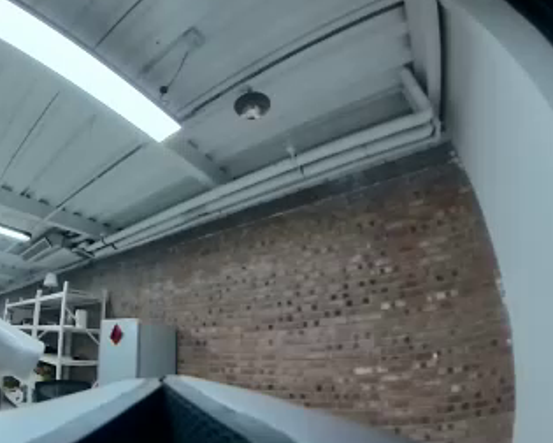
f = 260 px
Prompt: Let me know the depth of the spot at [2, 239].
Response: around 2.524m

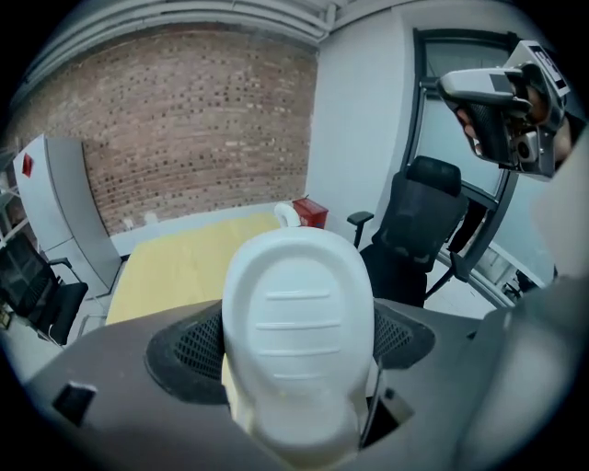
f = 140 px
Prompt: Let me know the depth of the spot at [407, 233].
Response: around 0.707m

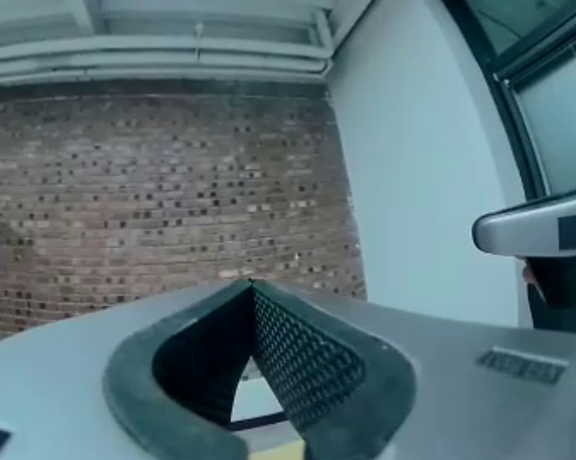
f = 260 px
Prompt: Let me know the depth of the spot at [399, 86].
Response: around 1.310m

